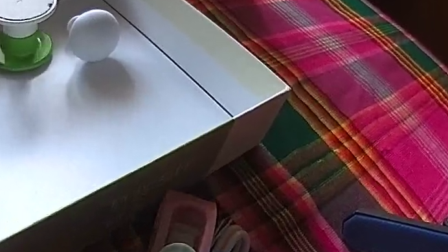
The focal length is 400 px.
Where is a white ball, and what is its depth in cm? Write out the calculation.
Position in the image: (92, 30)
Endpoints: (68, 36), (119, 34)
Apparent span = √((119 - 68)² + (36 - 34)²) = 51 px
Real span ≈ 2.4 cm
Depth = focal length · real span / apparent span = 400 · 2.4 / 51 = 18.8 cm
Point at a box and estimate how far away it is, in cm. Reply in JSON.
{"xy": [67, 147], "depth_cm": 15.7}
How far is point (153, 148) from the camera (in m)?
0.17
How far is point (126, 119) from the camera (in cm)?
17.2
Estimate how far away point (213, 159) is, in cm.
15.0
